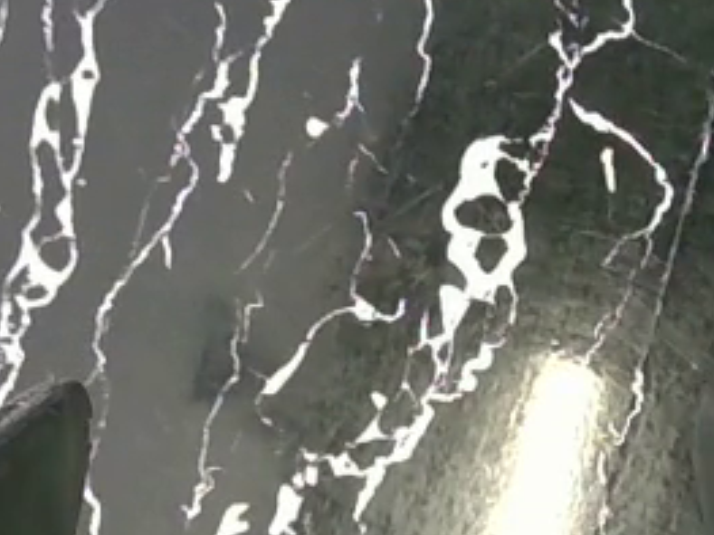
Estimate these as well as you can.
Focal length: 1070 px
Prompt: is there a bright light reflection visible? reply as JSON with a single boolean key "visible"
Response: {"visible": true}

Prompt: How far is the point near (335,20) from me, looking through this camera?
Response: Roughly 12.5 inches

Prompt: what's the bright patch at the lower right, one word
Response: reflection

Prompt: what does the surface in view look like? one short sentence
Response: It's a dark, glossy, marble-like surface with white veins.

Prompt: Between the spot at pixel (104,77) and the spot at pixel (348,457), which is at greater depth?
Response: The spot at pixel (104,77)

